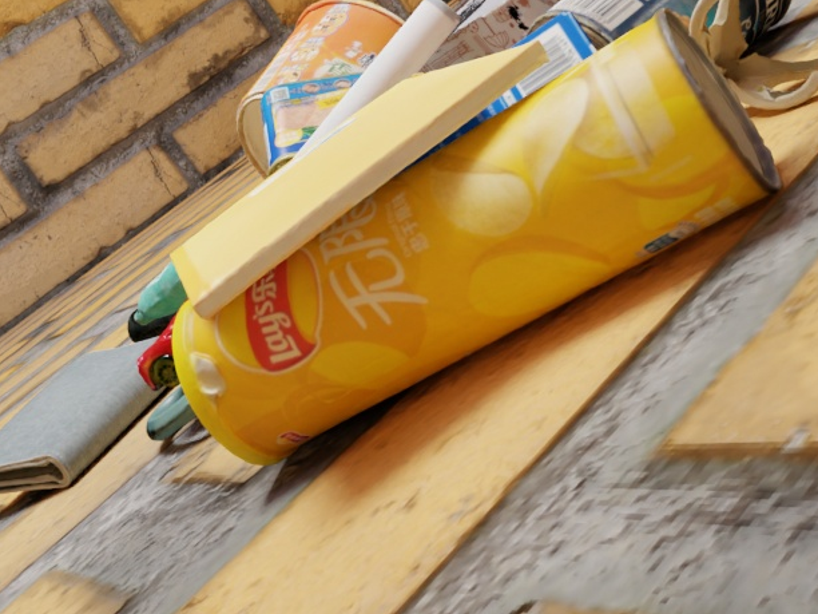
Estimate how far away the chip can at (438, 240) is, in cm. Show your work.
Edge pixels: (197, 416), (733, 94)
Real size across the view ≈ 22.0 cm
Apparent size = sqrt((733 - 197)^2 + (416 - 94)^2) = 625 px
Focal length ≈ 1230 px
Distance from the camera = focal length * real size / apparent size = 1230 * 22.0 / 625 = 43.3 cm
